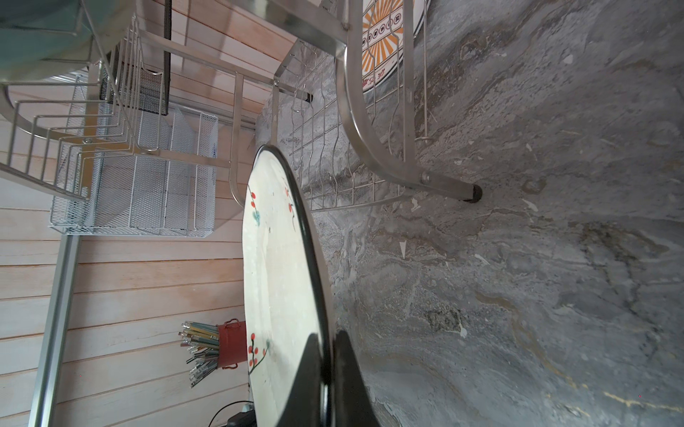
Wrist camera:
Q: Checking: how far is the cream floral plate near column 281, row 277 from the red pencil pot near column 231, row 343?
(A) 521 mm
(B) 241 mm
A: (A)
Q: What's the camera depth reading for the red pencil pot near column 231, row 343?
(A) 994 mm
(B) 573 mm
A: (B)
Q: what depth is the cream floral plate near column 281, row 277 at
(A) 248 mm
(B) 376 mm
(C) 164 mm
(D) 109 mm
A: (C)
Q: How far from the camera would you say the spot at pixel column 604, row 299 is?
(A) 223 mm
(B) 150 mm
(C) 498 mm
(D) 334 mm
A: (B)
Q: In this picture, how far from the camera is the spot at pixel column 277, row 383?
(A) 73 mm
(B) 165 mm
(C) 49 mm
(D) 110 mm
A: (B)
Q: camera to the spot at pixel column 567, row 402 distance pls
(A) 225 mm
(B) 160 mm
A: (B)
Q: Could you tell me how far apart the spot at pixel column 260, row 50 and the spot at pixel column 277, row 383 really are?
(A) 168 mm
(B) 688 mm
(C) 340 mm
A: (B)
